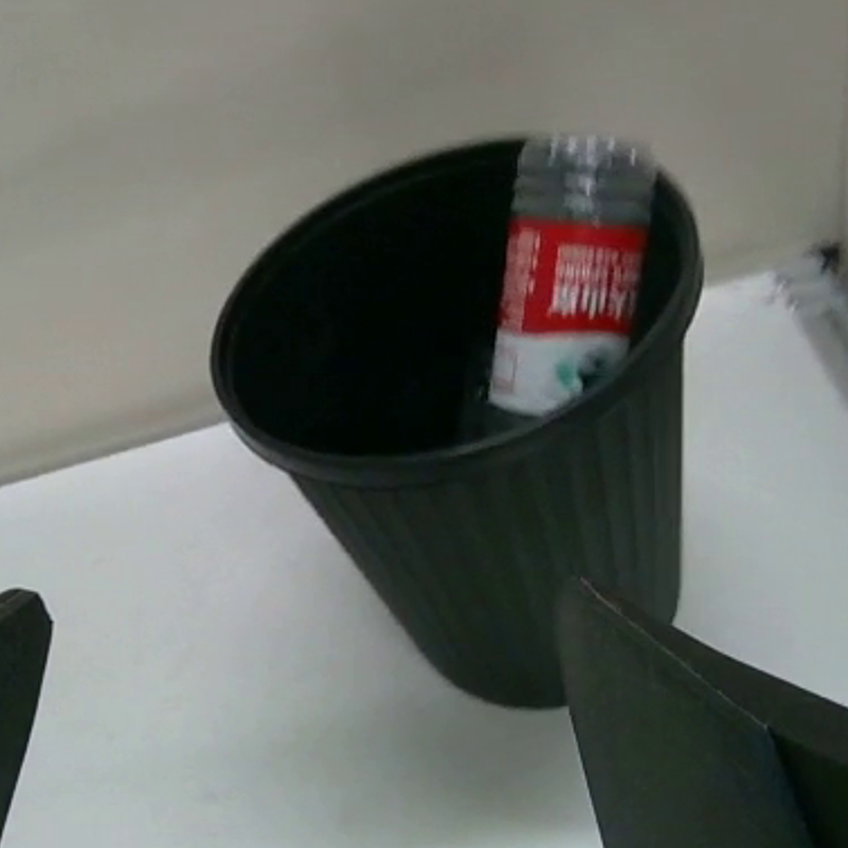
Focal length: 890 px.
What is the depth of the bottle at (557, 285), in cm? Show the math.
Physical size ≈ 6.0 cm
Opposite edges: (504, 278), (636, 296)
Size in the image = √((636 - 504)² + (296 - 278)²) = 133 px
Depth = focal length · physical size / size in the image = 890 · 6.0 / 133 = 40.2 cm
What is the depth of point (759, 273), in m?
0.740
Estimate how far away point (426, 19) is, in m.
0.611
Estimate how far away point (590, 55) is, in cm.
62.8
